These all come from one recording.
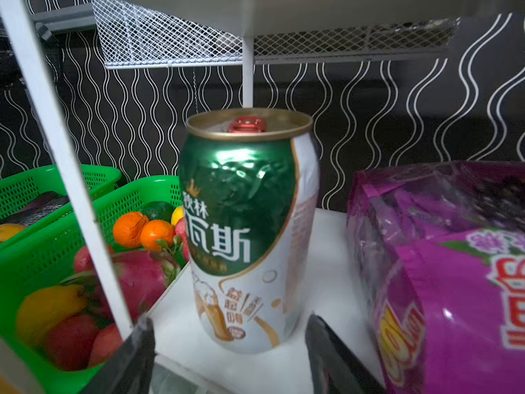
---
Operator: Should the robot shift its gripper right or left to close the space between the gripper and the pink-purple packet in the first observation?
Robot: right
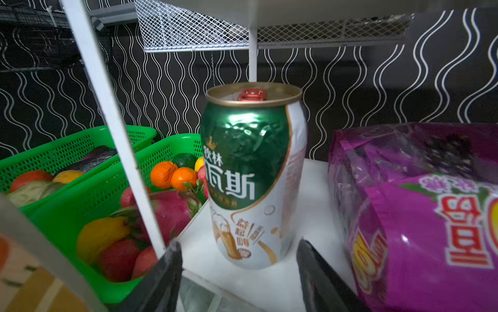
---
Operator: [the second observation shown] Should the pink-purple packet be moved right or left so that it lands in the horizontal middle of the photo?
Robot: left
